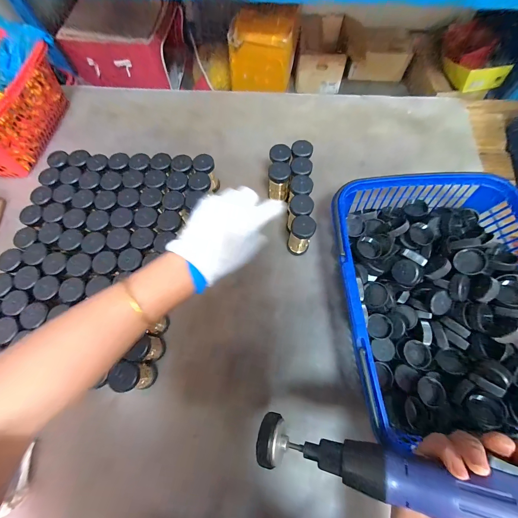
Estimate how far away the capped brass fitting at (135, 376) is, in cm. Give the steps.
Edge pixels: (107, 377), (157, 377)
True size ≈ 6.5 cm
Apparent size = 157 - 107 = 50 px
Focal length ≈ 260 px
Depth = focal length · true size / apparent size = 260 · 6.5 / 50 = 33.8 cm
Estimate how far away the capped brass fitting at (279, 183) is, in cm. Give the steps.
Edge pixels: (280, 162), (276, 199)
True size ≈ 6.5 cm
Apparent size = √((280 - 276)² + (199 - 162)²) = 37 px
Depth = focal length · true size / apparent size = 260 · 6.5 / 37 = 45.7 cm
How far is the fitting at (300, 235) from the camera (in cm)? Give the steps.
Edge pixels: (307, 215), (294, 255)
True size ≈ 6.4 cm
Apparent size = √((307 - 294)² + (255 - 215)²) = 42 px
Depth = focal length · true size / apparent size = 260 · 6.4 / 42 = 39.6 cm
